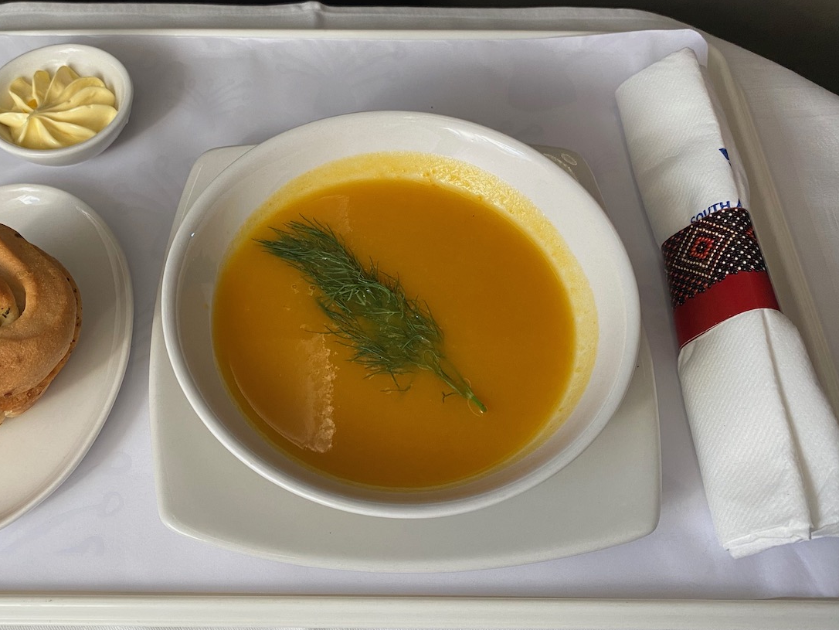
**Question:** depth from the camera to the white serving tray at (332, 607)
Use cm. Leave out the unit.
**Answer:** 29.4

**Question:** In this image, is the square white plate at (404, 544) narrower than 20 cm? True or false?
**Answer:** True

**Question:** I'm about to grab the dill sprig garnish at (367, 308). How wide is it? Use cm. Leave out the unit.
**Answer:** 3.2

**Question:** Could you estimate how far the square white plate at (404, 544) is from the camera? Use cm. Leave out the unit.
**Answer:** 28.8

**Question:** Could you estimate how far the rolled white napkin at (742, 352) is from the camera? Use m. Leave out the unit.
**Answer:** 0.308

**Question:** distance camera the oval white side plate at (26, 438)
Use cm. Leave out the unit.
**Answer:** 31.8

